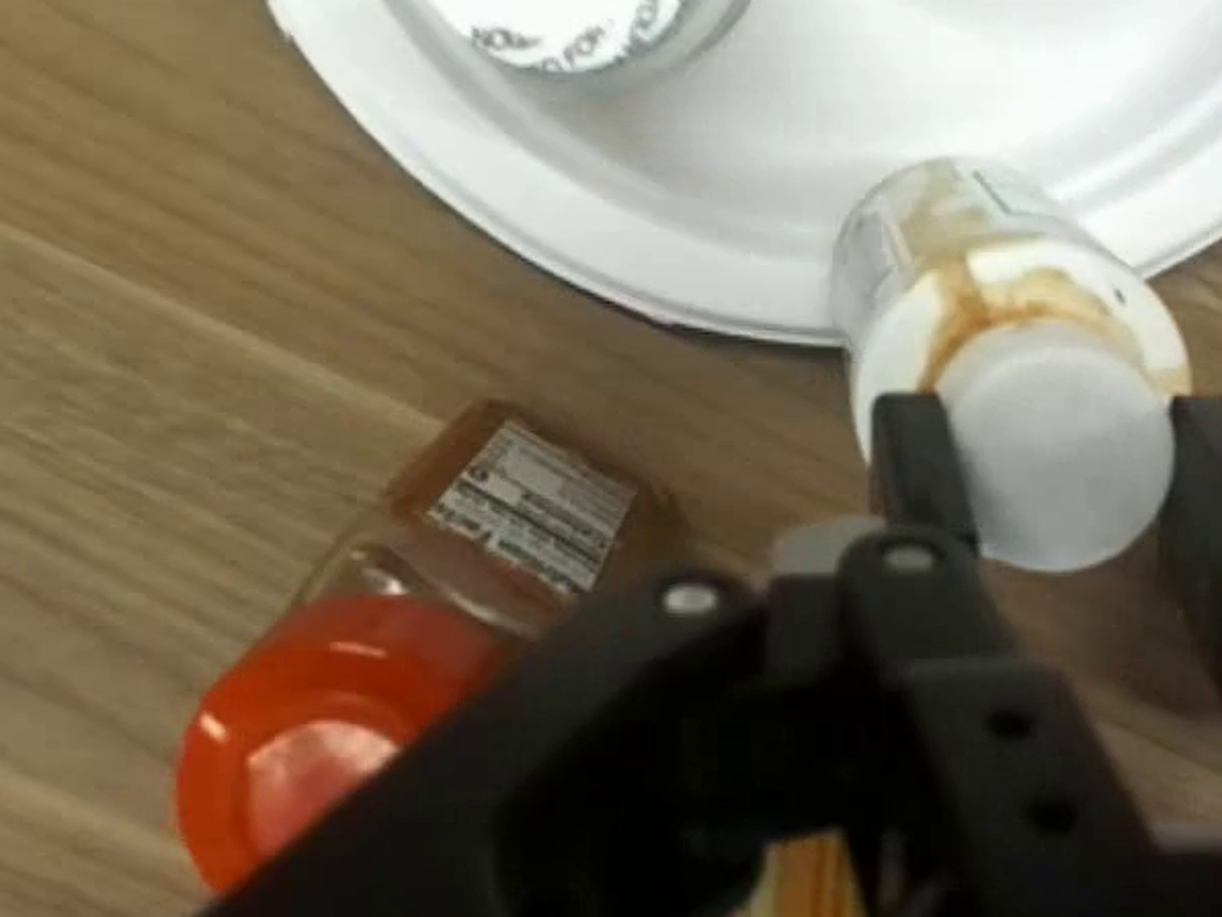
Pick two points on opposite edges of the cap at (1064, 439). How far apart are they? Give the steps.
True size: about 2.7 cm
Edge pixels: (1031, 322), (1099, 561)
Size in the image = sqrt((1099 - 1031)^2 + (561 - 322)^2) = 248 px
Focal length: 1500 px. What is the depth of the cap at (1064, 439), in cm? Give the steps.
Depth = focal length * true size / size in the image = 1500 * 2.7 / 248 = 16.3 cm
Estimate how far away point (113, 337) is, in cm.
28.6
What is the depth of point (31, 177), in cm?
28.1
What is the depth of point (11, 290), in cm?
28.5
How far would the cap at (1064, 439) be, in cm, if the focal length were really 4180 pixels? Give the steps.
Depth = focal length * true size / size in the image = 4180 * 2.7 / 248 = 45.5 cm
